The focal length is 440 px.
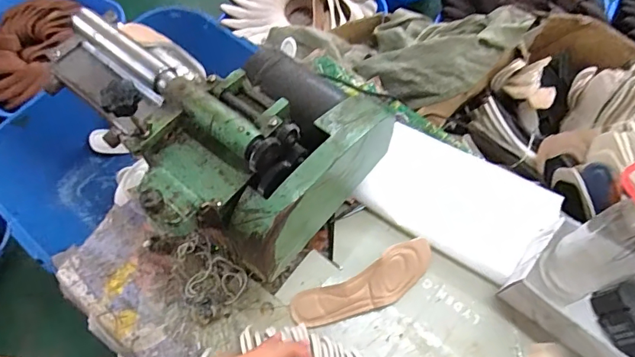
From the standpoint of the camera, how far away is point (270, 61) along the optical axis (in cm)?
60.9

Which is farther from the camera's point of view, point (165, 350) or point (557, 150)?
point (557, 150)

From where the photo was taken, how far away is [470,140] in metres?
1.124

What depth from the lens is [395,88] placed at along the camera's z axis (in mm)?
1036

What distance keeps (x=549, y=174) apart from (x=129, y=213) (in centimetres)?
84.6

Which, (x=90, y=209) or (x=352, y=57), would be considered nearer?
(x=90, y=209)

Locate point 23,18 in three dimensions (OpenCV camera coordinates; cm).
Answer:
(-110.7, -60.5, 164.1)

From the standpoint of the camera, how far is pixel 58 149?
0.983 metres

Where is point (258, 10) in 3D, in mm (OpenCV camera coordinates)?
(-201, -565, 1508)

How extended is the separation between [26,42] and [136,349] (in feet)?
5.196

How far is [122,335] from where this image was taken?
622 millimetres

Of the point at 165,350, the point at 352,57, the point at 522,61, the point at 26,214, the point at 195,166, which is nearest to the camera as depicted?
the point at 195,166

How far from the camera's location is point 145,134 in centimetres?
47.7

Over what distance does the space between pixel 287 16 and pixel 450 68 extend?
76.6 centimetres

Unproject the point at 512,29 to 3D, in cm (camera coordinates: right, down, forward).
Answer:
(44.8, -34.4, 105.8)

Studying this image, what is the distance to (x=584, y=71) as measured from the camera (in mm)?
1131

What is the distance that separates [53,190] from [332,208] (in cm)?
69.7

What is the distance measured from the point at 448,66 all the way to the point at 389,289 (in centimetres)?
56.7

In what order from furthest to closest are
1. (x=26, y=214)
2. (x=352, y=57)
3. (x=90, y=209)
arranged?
(x=352, y=57) > (x=90, y=209) > (x=26, y=214)

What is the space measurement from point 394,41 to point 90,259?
0.904 meters

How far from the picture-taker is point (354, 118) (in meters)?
0.545

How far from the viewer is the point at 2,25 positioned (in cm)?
164.2

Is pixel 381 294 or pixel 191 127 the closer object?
pixel 191 127
